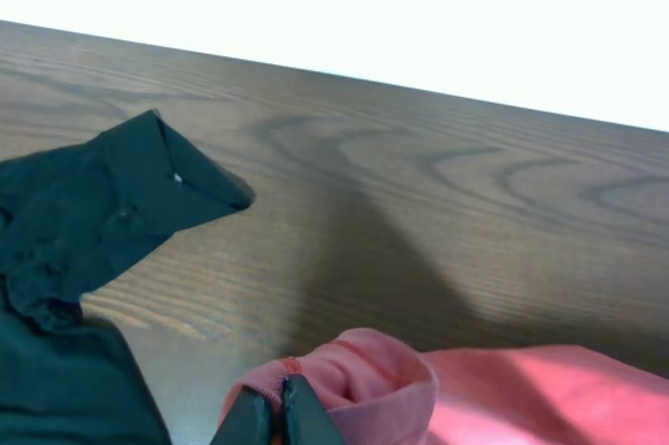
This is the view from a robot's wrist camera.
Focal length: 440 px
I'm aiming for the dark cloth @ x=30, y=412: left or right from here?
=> Left
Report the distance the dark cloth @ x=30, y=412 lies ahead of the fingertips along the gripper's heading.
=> 236 millimeters
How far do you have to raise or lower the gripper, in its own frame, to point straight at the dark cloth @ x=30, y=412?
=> Down 264 millimeters
